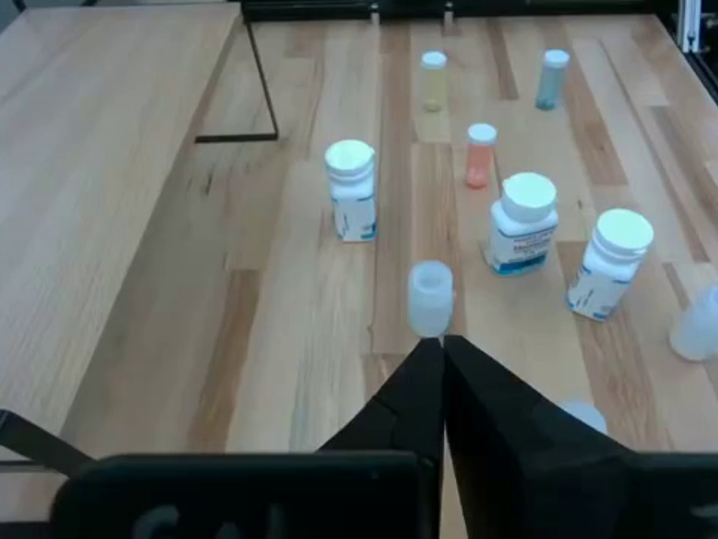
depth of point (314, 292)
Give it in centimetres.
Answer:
41.9 centimetres
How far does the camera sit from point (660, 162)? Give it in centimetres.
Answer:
48.8 centimetres
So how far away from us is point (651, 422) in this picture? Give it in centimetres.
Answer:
32.4 centimetres
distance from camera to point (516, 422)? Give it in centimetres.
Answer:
6.4 centimetres
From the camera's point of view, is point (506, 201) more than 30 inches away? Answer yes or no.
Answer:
No
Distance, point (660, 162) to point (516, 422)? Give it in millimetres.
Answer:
534 millimetres
